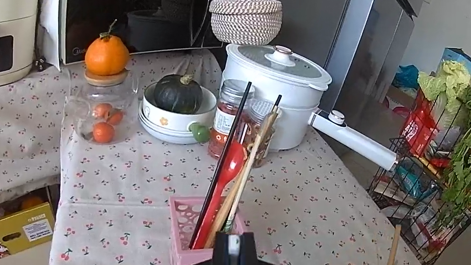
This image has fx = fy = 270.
i wonder if the squash at pixel [177, 93] is wider than 7 cm
Yes or no?
yes
What's the depth to the pink basket at pixel [184, 210] (centimeters)? Roughly is fine.
31
Measure the straight-line distance from the red spoon at pixel [236, 158] to the squash at pixel [177, 93]. Use centimeters. Roughly is fine.
27
What is the distance between the camera and the squash at pixel [177, 93] (centimeters)? Roughly is fine.
50
